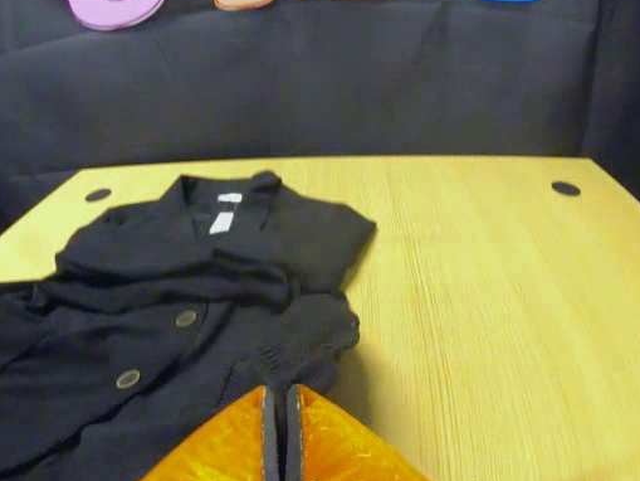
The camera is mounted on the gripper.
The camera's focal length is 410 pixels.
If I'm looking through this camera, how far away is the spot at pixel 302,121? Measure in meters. 0.81 meters
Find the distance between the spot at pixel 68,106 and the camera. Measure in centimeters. 75 centimeters
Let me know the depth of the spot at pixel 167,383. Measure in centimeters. 29 centimeters
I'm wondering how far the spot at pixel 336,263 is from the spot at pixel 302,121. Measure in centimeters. 50 centimeters
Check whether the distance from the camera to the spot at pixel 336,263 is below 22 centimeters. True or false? False
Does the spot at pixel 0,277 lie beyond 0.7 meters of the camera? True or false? False
